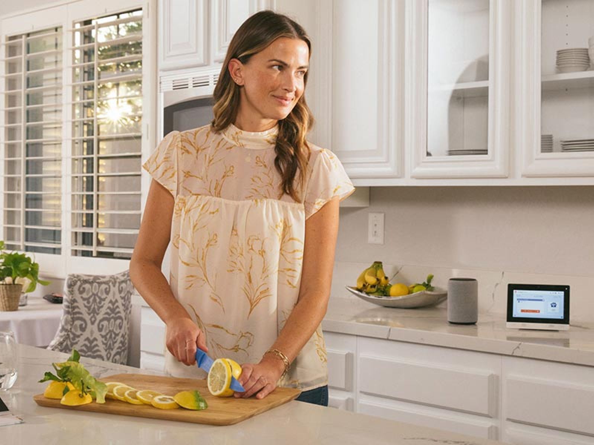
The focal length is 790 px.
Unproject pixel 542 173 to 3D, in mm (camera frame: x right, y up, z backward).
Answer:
(783, 157, -2495)

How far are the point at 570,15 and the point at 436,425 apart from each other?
1.36m

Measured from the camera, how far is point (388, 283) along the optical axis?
3080 millimetres

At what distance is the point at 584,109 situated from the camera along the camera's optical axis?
2.44 metres

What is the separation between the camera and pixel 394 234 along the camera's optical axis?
3233 millimetres

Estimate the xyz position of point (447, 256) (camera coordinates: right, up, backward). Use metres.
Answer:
(0.59, -0.13, -3.08)

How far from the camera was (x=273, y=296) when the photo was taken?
5.69ft

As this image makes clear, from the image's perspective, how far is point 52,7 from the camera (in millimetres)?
4666

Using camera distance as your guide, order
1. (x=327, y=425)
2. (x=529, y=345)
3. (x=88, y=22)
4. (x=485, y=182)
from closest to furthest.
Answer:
(x=327, y=425) < (x=529, y=345) < (x=485, y=182) < (x=88, y=22)

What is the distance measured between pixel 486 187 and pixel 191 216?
1.54 m

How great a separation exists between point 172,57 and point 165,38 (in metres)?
0.10

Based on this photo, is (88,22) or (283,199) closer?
(283,199)

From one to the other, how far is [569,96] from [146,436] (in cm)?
184

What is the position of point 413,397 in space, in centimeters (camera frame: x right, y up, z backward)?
(37, -55, -246)

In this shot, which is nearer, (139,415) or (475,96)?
(139,415)

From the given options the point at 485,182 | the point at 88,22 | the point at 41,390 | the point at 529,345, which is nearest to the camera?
the point at 41,390

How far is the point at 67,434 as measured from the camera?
1212 mm

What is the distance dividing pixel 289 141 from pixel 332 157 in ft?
0.38

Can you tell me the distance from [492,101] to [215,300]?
4.35 feet

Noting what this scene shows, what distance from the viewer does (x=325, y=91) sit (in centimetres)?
305

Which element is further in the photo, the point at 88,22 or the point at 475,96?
the point at 88,22

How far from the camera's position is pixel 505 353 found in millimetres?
2282

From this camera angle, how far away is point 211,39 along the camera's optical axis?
322cm
